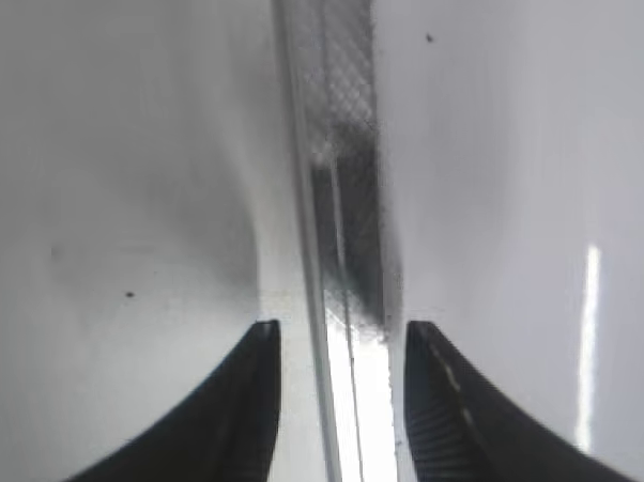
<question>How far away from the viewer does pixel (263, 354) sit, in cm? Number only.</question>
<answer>10.0</answer>
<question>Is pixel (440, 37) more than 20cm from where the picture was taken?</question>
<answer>No.</answer>
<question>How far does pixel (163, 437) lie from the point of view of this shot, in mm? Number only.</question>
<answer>75</answer>
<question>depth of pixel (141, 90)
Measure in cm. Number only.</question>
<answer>11.2</answer>
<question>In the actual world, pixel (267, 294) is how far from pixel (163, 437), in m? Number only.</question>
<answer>0.060</answer>
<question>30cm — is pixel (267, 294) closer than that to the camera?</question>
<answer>Yes.</answer>
